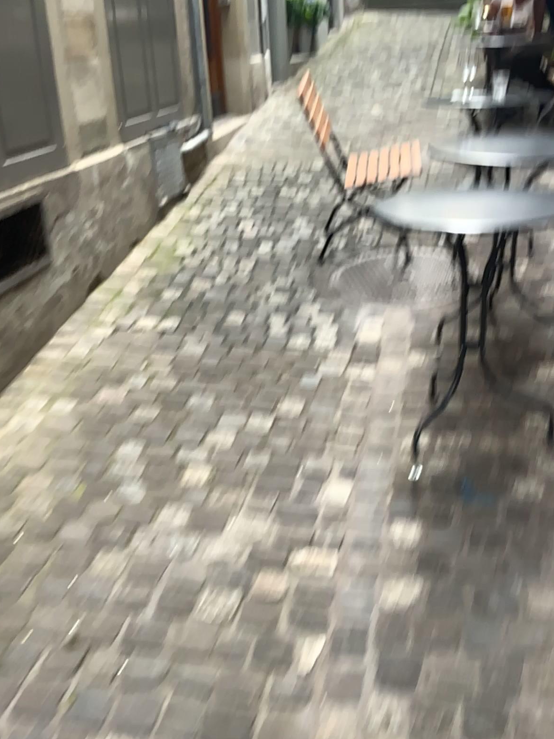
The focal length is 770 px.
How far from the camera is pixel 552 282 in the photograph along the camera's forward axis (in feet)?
11.5

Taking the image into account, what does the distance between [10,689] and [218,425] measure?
1125 millimetres

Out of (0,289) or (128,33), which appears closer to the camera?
(0,289)

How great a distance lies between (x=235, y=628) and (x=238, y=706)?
22 centimetres

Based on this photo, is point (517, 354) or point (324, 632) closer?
point (324, 632)

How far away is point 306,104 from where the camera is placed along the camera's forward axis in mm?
3624

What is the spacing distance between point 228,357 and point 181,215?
6.10 ft

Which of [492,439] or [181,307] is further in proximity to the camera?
[181,307]

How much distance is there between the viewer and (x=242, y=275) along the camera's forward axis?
3.84 metres

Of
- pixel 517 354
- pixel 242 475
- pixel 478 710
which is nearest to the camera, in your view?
pixel 478 710

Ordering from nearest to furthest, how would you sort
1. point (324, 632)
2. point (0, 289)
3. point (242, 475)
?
1. point (324, 632)
2. point (242, 475)
3. point (0, 289)

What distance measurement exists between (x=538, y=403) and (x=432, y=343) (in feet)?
2.10

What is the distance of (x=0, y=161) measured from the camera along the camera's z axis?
9.10 ft

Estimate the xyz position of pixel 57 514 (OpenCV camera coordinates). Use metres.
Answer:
(-0.64, 0.42, 2.26)

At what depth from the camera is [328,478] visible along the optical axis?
239cm

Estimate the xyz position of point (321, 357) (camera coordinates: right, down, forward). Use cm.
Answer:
(18, -5, 309)

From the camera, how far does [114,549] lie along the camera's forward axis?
213cm

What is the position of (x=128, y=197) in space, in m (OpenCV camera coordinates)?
(-0.80, -0.92, 4.08)

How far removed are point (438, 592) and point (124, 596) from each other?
790 mm

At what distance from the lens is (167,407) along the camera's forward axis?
2771 millimetres

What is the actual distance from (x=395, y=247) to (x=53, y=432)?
2.28 meters

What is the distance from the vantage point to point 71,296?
3393 mm

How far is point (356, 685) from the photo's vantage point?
1733mm
